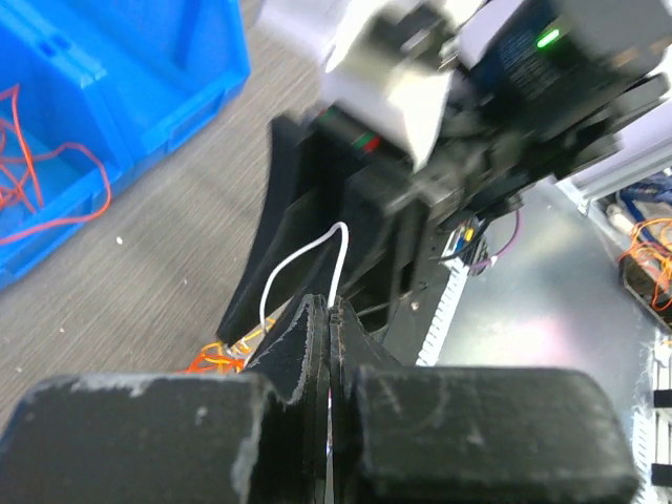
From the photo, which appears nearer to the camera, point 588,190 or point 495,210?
point 495,210

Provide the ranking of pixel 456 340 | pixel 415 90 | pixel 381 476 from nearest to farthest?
1. pixel 381 476
2. pixel 415 90
3. pixel 456 340

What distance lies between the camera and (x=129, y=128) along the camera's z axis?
11.49 inches

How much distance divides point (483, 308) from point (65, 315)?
0.434 meters

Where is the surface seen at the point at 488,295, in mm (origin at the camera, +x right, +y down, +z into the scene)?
(192, 52, 520)

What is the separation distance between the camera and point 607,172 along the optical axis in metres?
0.688

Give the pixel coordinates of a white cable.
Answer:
[342, 246]

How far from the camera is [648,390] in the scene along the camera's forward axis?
613 mm

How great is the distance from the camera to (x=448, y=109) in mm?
201

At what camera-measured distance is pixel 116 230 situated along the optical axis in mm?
337

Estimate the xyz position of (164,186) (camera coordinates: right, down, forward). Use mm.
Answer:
(-156, -61, 370)

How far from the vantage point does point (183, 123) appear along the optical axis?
340 mm

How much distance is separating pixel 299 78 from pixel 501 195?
277 mm

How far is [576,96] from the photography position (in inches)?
6.37

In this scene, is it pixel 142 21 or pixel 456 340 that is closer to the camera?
pixel 142 21

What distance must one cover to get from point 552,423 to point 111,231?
0.365 meters

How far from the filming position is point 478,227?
0.550 m
